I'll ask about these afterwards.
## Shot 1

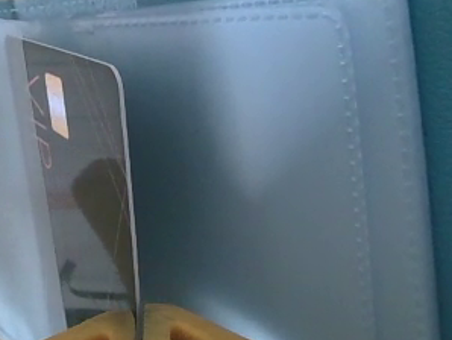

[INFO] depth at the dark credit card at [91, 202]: 11 cm
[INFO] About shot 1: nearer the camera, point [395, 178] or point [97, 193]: Point [395, 178]
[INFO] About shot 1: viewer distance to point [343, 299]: 9 cm
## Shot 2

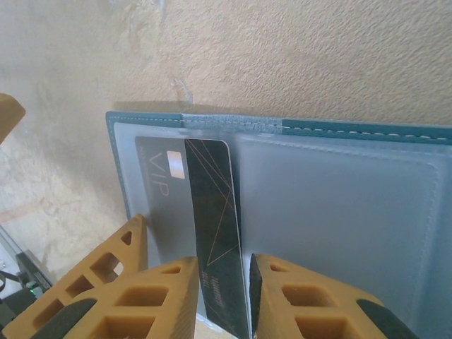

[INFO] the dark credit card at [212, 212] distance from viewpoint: 10 cm
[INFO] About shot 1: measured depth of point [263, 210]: 9 cm
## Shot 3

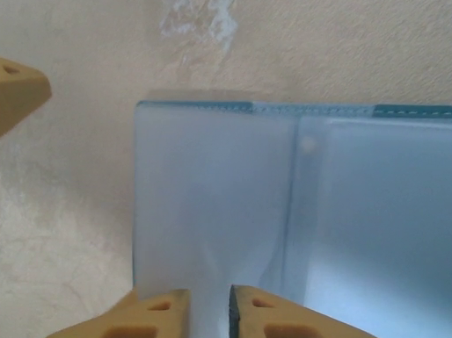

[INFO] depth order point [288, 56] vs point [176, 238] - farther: Point [176, 238]
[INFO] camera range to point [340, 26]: 12 cm
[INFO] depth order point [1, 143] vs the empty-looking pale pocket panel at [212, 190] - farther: Point [1, 143]
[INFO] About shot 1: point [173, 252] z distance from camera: 11 cm
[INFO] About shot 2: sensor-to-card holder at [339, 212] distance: 8 cm
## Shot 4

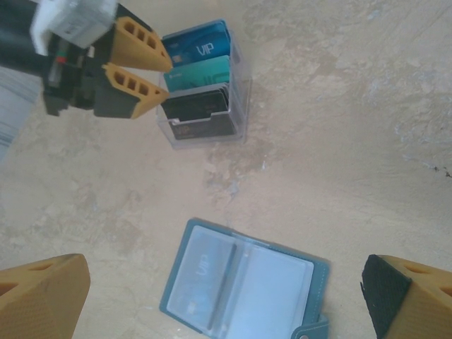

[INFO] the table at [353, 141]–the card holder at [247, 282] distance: 18 cm
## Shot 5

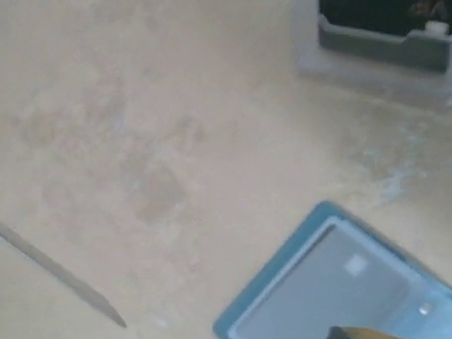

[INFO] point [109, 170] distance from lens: 41 cm
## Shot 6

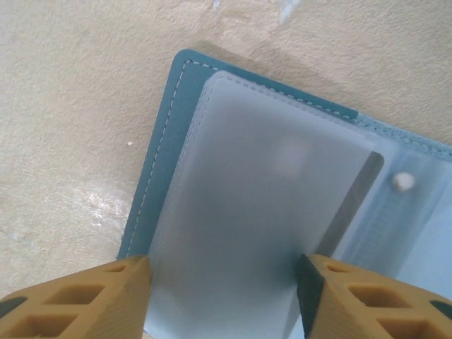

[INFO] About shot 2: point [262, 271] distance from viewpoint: 8 cm
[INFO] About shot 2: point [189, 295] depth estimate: 7 cm
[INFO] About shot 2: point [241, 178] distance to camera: 9 cm
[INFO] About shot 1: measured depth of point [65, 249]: 13 cm
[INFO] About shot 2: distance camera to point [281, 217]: 9 cm
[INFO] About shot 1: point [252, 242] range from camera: 10 cm
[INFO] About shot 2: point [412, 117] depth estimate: 7 cm
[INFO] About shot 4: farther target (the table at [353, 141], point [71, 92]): The table at [353, 141]
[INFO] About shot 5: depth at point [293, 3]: 41 cm
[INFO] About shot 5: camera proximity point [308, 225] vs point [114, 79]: Point [308, 225]
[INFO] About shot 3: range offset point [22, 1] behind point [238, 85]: 7 cm
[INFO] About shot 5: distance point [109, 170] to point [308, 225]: 17 cm
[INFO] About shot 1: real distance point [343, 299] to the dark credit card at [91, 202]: 5 cm
